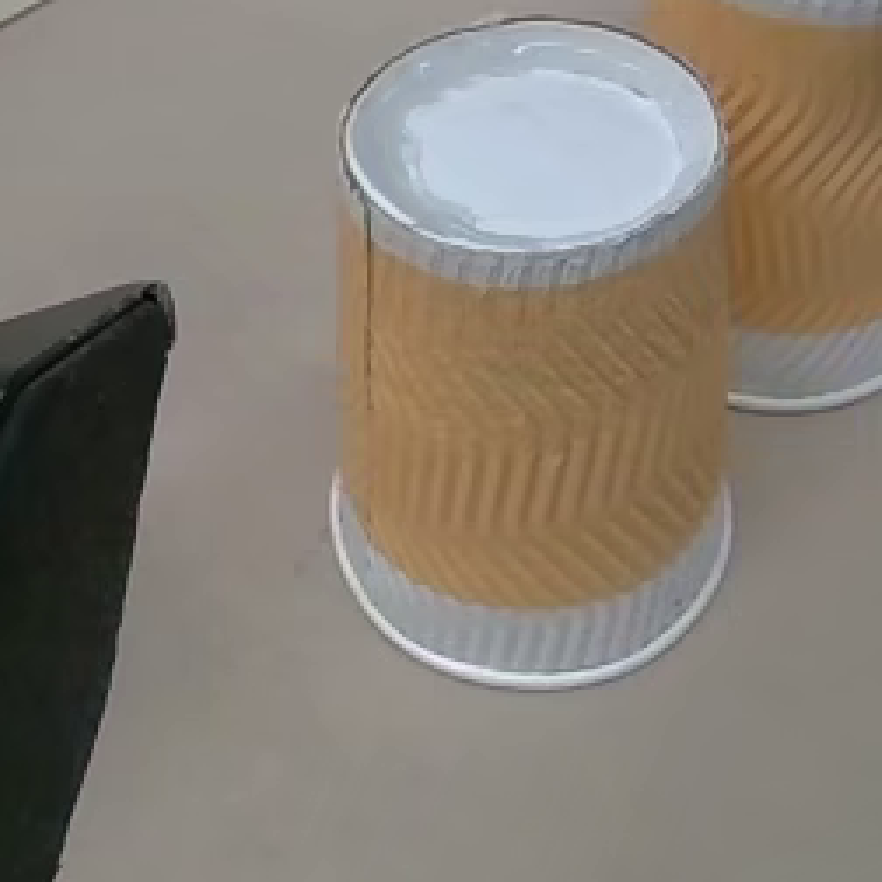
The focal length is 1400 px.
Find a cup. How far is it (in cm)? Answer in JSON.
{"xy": [530, 495], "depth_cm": 19.8}
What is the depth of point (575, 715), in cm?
21.4
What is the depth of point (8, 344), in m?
0.083
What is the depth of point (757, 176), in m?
0.232
